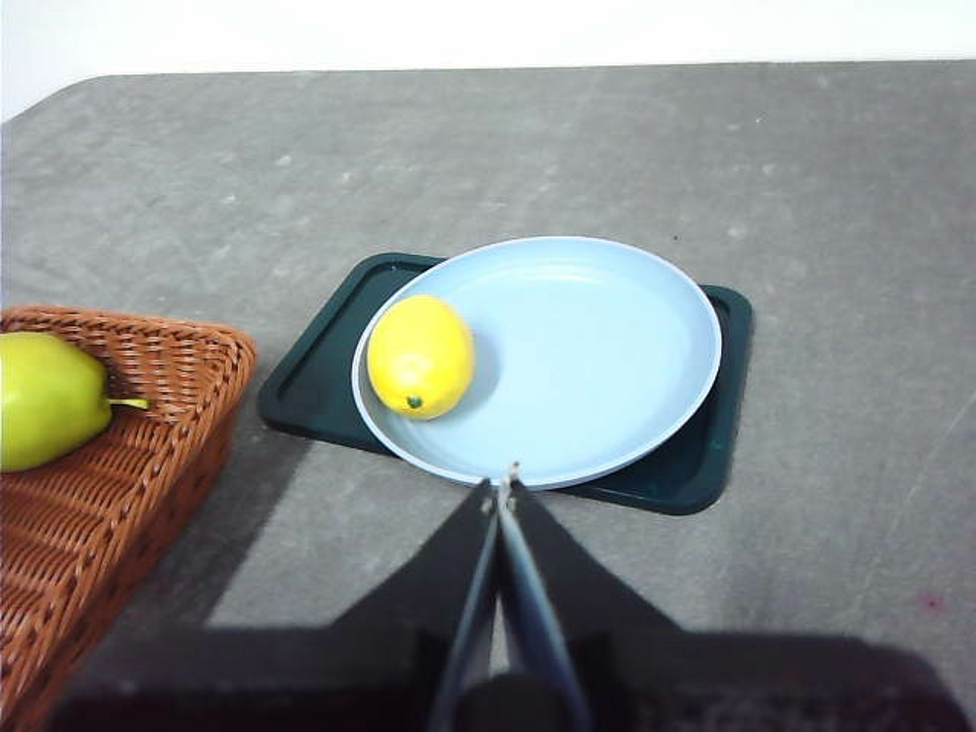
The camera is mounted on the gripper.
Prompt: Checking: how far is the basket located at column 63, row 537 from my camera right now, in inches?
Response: 13.7 in

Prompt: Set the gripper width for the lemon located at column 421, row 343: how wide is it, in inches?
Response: 2.4 in

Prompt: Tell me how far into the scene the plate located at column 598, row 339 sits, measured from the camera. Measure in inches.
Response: 15.5 in

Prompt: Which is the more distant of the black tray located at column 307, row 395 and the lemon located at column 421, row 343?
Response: the black tray

